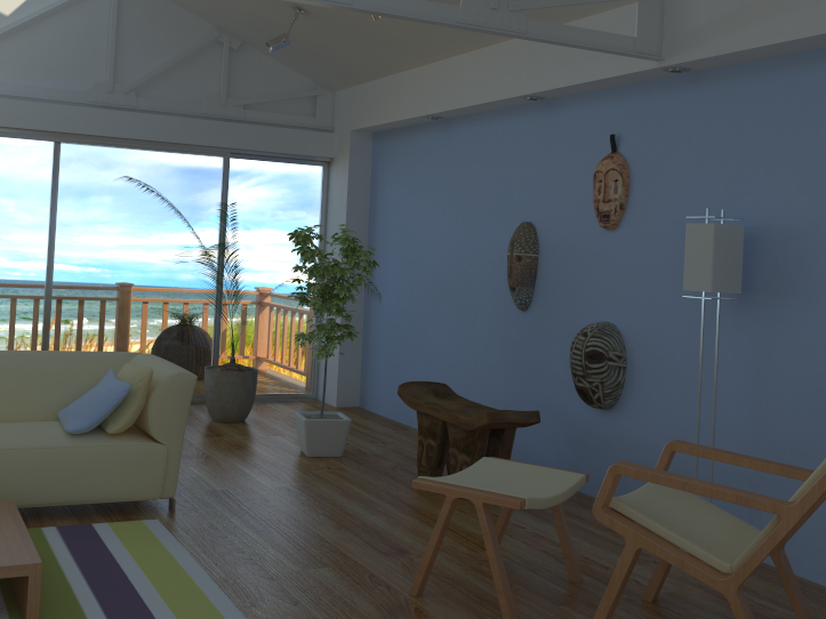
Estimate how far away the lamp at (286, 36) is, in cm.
690.5
